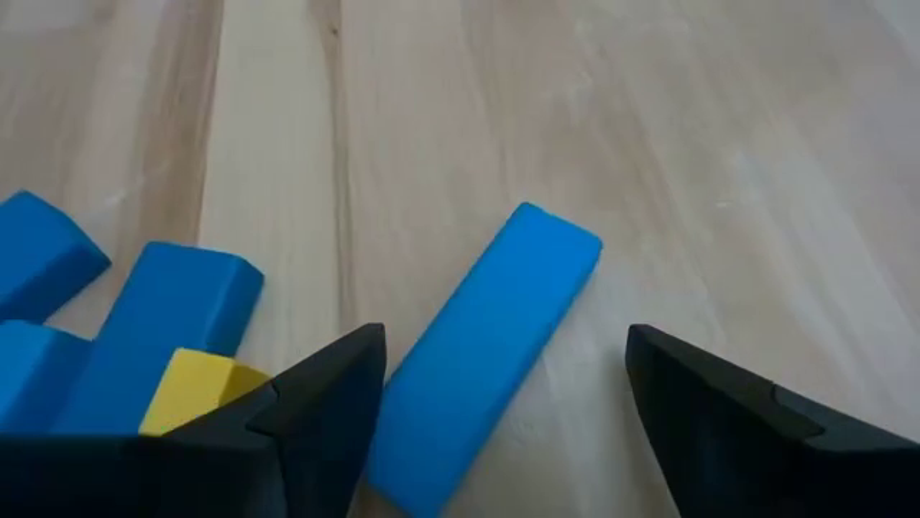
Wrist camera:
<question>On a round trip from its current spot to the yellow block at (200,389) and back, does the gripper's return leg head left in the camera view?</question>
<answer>No.</answer>
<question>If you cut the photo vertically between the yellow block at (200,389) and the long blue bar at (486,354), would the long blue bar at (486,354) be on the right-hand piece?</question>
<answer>Yes.</answer>
